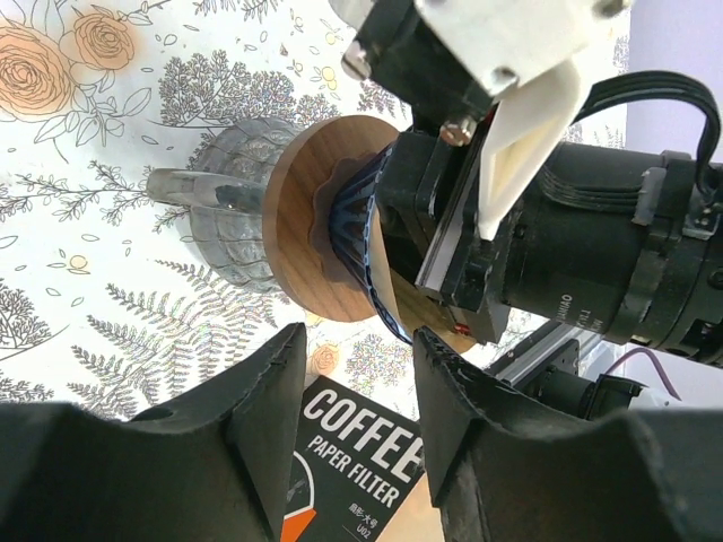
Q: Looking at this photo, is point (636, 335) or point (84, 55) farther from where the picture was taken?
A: point (84, 55)
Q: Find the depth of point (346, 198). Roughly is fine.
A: 190 mm
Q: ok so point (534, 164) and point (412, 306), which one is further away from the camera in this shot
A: point (412, 306)
